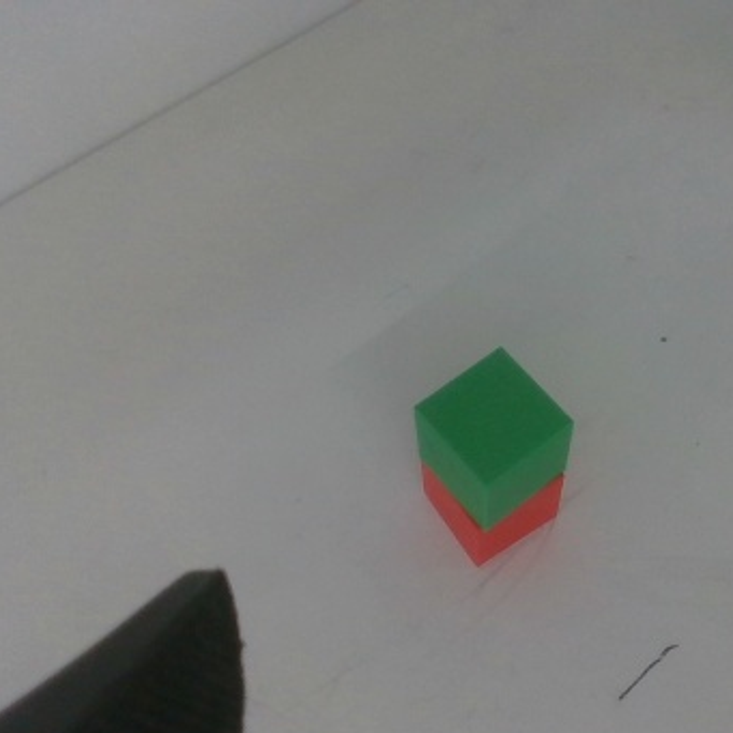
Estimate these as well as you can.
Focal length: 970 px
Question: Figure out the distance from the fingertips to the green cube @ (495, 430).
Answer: Distance is 29.5 centimeters.

